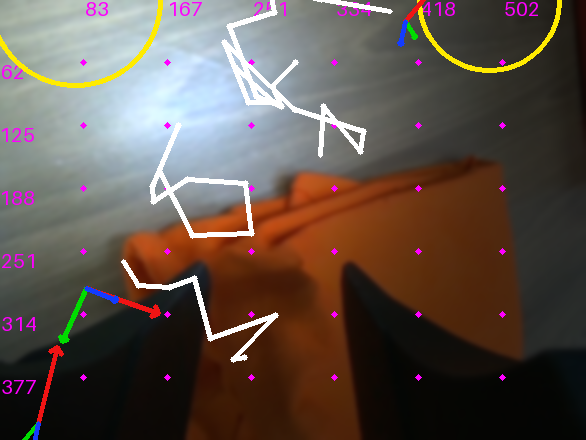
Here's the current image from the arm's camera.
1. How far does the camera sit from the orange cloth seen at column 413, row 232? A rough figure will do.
222 millimeters
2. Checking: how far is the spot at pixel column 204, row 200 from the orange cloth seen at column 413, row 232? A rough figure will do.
104 millimeters
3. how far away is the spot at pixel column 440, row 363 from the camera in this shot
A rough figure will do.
67 millimeters
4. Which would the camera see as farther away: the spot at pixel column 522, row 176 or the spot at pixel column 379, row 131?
the spot at pixel column 522, row 176
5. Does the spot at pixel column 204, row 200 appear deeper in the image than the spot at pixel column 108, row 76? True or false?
true
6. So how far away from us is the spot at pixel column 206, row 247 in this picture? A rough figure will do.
182 millimeters
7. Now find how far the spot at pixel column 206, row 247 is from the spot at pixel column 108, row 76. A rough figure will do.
75 millimeters
